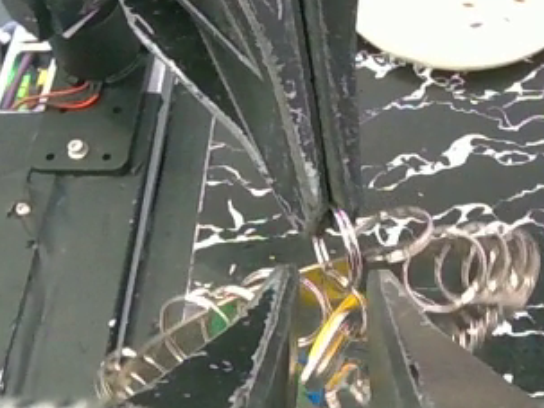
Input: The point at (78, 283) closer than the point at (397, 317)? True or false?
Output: false
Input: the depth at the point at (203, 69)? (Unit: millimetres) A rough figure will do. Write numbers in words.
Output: one hundred eighty-one millimetres
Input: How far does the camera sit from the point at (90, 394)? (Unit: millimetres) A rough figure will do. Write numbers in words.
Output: four hundred twenty-seven millimetres
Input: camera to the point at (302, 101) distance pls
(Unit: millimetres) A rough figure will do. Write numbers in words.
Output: one hundred fifty millimetres
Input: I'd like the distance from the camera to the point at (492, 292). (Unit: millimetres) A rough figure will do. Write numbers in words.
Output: four hundred twenty-five millimetres
